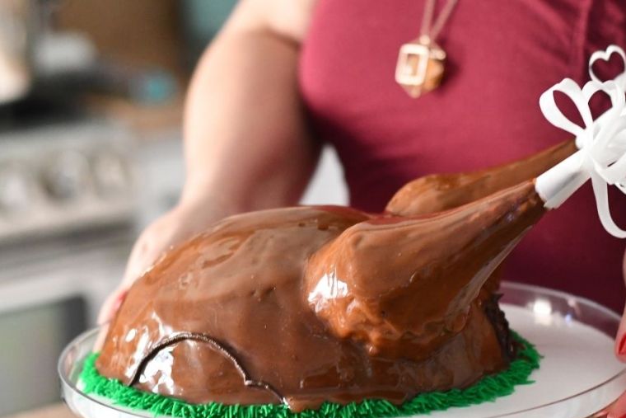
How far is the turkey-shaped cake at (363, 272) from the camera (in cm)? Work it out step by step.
Edges: (97, 365), (572, 143)
Actual size ≈ 25.4 cm
Size in the image = √((572 − 97)² + (365 − 143)²) = 524 px
Focal length ≈ 1830 px
Distance from the camera = focal length × actual size / size in the image = 1830 × 25.4 / 524 = 88.7 cm
